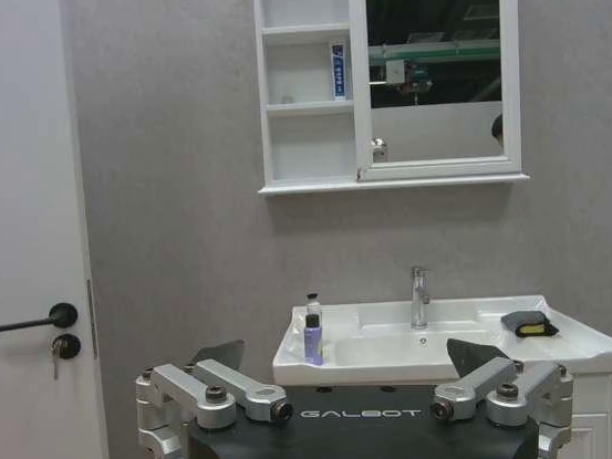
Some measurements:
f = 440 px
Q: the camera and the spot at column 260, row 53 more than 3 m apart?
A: no
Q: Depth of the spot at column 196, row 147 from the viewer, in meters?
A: 1.42 m
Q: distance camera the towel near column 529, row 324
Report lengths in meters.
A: 1.14 m
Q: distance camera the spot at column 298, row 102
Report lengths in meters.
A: 1.37 m
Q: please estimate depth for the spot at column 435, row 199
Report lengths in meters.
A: 1.35 m
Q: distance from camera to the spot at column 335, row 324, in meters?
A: 1.34 m
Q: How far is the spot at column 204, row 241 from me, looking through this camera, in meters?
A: 1.43 m
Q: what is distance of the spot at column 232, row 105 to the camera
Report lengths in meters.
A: 1.40 m
